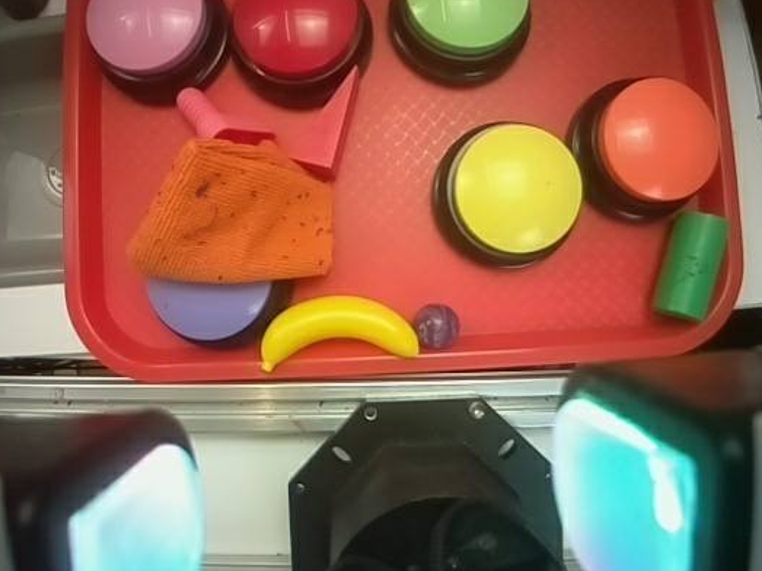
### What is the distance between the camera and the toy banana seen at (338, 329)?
26.8 centimeters

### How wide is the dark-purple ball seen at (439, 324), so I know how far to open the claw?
2.4 centimeters

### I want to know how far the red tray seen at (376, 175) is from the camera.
29.4 centimeters

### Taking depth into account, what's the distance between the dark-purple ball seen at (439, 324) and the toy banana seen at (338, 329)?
5.6 centimeters

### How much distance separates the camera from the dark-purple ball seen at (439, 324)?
27.0 centimeters

